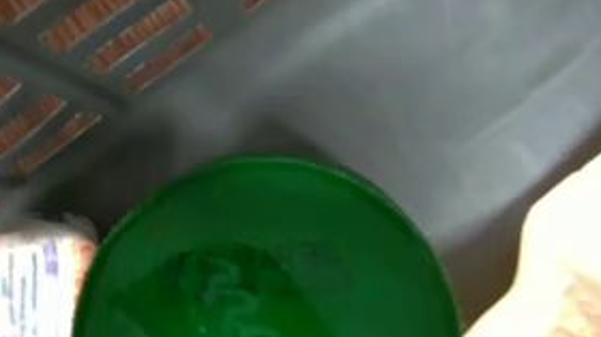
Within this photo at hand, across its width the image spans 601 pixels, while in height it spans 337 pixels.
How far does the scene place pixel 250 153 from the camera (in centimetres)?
19.5

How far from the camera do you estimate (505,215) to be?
196 millimetres

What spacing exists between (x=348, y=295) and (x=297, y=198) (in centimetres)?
1.7

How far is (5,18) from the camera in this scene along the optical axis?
4.23 inches

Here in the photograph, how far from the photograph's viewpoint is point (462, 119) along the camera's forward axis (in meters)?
0.196

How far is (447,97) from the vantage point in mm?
195

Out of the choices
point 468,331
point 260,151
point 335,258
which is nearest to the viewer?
point 335,258

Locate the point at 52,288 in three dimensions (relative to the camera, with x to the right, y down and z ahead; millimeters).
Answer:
(-55, 26, 151)

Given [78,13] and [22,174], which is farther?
[22,174]

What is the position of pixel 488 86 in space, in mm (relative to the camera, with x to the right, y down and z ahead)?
(51, -23, 195)

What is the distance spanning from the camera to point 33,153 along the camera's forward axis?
171mm

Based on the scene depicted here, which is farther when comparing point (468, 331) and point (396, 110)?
point (396, 110)

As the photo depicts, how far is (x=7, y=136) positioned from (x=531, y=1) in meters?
0.141

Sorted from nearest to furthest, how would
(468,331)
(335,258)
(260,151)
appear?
(335,258), (468,331), (260,151)

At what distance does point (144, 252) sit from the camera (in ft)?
0.372

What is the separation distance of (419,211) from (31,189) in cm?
10.8

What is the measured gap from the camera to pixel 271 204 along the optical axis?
0.113 m

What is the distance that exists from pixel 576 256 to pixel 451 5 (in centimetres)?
7.4

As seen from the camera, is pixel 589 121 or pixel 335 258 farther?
pixel 589 121

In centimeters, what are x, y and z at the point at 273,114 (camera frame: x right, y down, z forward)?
(-0.8, -1.5, 19.6)

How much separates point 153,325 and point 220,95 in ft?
0.303

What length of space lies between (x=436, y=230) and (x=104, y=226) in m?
0.093

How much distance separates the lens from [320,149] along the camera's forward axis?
0.196 m
